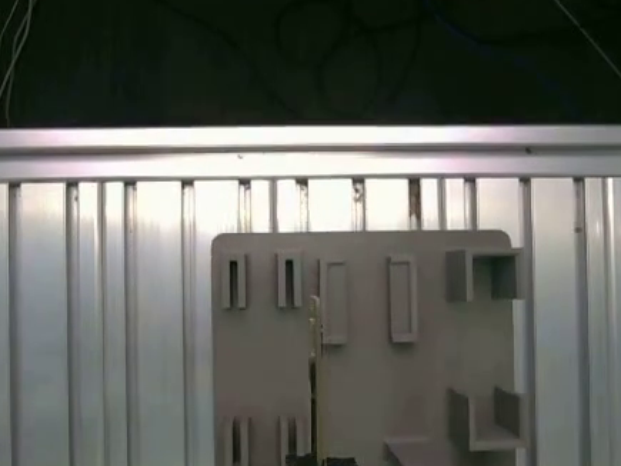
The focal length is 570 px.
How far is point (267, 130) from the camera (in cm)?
39.6
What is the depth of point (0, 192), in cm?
39.0
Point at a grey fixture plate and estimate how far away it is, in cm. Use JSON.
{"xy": [384, 413], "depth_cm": 38.7}
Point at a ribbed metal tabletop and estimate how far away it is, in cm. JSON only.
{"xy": [43, 343], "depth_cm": 38.8}
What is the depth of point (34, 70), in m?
1.220
